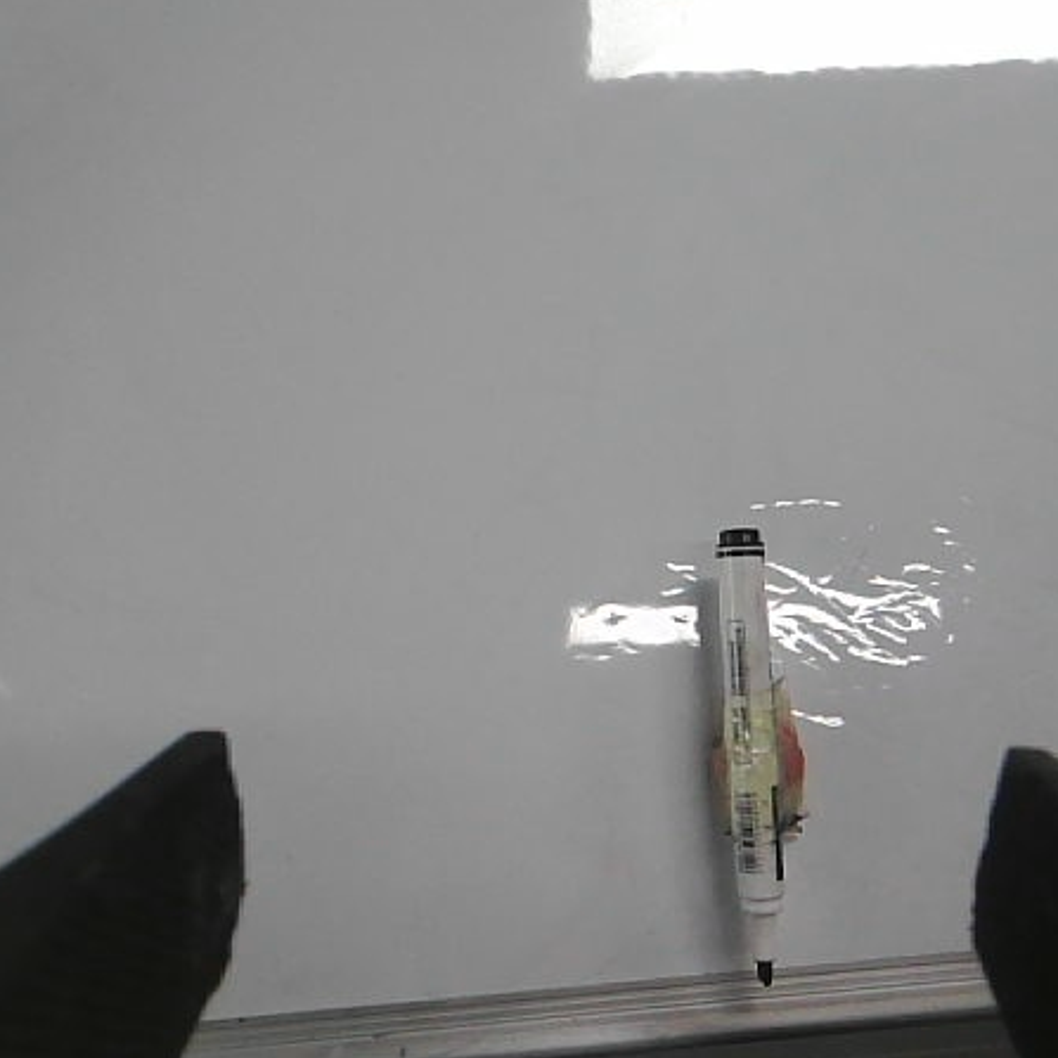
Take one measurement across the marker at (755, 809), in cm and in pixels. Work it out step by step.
Actual size ≈ 13.8 cm
Edges: (734, 528), (769, 986)
Size in the image = √((769 − 734)² + (986 − 528)²) = 459 px
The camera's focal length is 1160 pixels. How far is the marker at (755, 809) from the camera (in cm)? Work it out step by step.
Distance = focal length × actual size / size in the image = 1160 × 13.8 / 459 = 34.9 cm
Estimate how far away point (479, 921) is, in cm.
36.4
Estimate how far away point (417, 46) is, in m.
0.416
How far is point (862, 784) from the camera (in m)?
0.385
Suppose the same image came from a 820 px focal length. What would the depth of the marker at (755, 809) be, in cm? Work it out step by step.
Distance = focal length × actual size / size in the image = 820 × 13.8 / 459 = 24.7 cm
